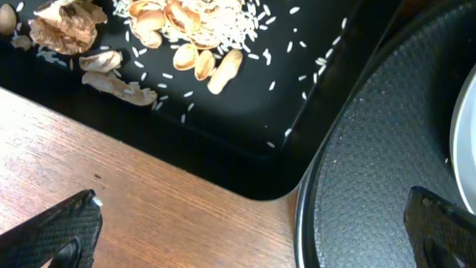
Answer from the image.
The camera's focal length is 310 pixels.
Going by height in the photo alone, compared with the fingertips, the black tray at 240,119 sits higher.
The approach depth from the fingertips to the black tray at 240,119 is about 11cm.
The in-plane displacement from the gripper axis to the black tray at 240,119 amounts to 1cm to the left and 4cm down.
